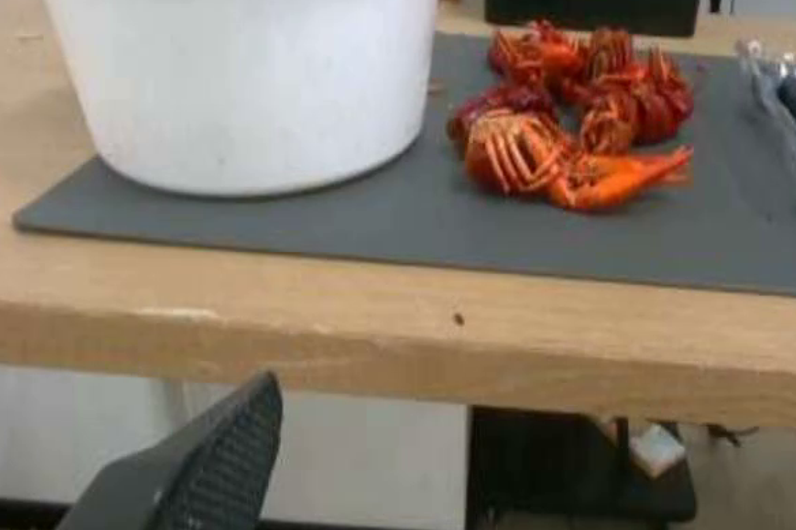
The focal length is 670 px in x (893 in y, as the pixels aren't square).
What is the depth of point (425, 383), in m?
0.278
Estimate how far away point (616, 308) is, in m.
0.291
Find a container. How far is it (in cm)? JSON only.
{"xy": [246, 38], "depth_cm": 30.1}
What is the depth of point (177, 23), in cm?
29.7
